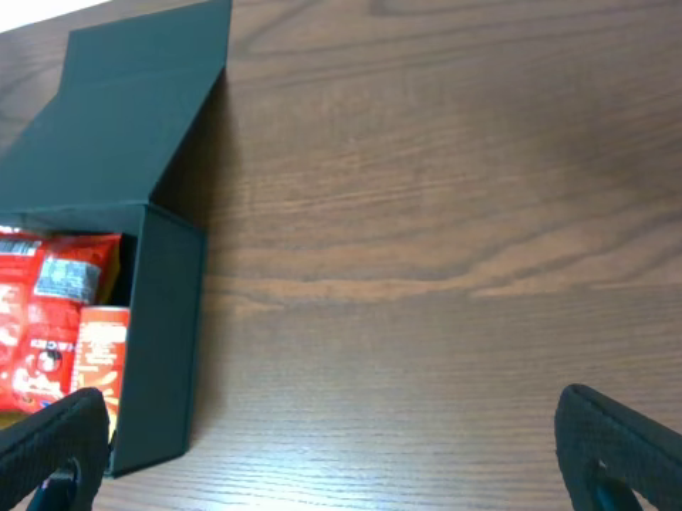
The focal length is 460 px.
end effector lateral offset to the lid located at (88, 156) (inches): 7.8 left
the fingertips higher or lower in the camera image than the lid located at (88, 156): lower
